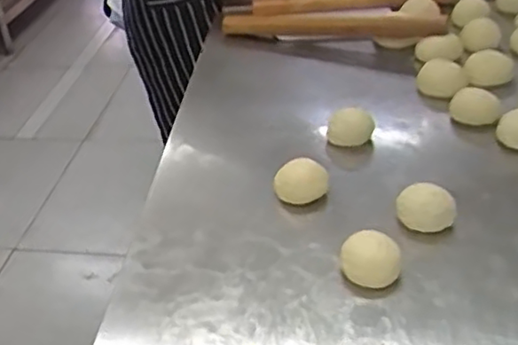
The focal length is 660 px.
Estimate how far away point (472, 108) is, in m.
0.73
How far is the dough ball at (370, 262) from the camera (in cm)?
55.0
